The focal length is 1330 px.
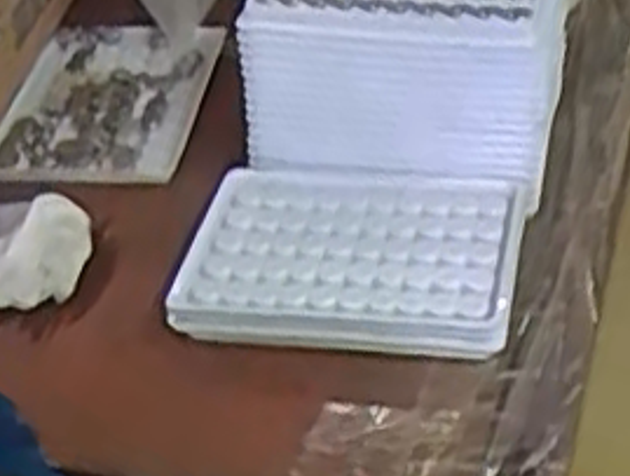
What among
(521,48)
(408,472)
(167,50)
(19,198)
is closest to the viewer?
(408,472)

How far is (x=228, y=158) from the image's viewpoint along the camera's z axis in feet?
1.93

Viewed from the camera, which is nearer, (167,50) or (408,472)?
(408,472)

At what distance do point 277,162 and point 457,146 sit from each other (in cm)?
8.0

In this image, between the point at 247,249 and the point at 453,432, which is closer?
the point at 453,432

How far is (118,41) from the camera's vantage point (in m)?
0.69

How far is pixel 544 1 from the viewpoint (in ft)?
1.77

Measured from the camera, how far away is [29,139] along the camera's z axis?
2.064ft

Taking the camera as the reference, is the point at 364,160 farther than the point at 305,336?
Yes

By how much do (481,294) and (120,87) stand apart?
244 millimetres

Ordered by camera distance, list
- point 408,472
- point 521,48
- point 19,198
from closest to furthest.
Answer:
point 408,472 < point 521,48 < point 19,198

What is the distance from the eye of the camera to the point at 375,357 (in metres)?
0.50

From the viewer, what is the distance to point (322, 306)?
50.5cm

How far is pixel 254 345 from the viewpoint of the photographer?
1.661 feet

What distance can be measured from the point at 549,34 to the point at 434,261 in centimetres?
11.0

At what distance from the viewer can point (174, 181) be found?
60.3cm

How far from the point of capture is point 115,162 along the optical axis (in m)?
0.61

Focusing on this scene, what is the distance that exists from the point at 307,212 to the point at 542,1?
0.13 metres

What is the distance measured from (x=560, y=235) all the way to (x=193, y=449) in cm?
16.9

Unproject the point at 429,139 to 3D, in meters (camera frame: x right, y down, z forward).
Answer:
(0.047, -0.041, 0.547)

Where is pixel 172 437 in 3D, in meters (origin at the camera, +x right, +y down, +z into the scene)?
(-0.052, 0.073, 0.492)

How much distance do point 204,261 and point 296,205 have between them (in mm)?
46

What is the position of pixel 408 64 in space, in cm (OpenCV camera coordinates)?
(3.8, -7.0, 53.8)
